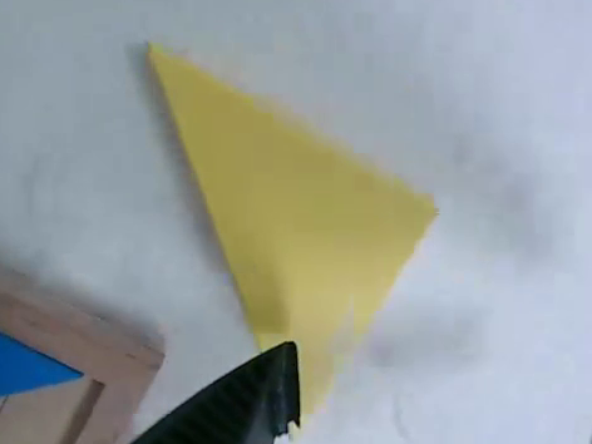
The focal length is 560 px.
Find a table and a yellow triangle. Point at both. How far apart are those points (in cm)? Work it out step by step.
Table: at (565, 123), depth ≈ 12.7 cm
Yellow triangle: at (290, 223), depth ≈ 13.2 cm
Offset in the image plane ≈ 6.5 cm
Depth offset = 13.2 − 12.7 = 0.5 cm
Straight-line distance = √(offset in the image plane² + depth offset²) = √(6.5² + 0.5²) = 6.5 cm
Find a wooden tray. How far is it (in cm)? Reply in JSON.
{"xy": [39, 312], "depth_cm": 12.9}
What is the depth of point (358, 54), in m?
0.120
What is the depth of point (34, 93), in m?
0.120
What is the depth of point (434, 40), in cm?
12.0
